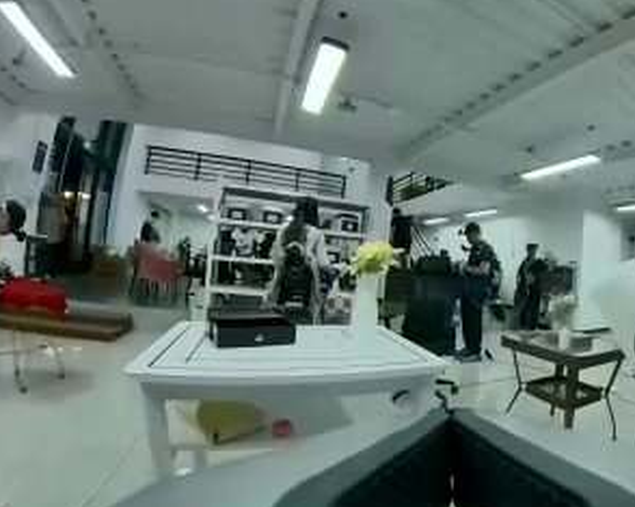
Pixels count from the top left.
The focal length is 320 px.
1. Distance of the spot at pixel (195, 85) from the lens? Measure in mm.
approx. 3818 millimetres
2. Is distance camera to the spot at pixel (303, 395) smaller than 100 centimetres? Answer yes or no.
yes
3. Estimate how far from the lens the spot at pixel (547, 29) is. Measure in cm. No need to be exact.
approx. 169 centimetres
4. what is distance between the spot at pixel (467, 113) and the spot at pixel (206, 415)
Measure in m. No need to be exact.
approx. 3.63 metres
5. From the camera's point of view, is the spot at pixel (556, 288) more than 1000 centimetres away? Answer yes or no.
no
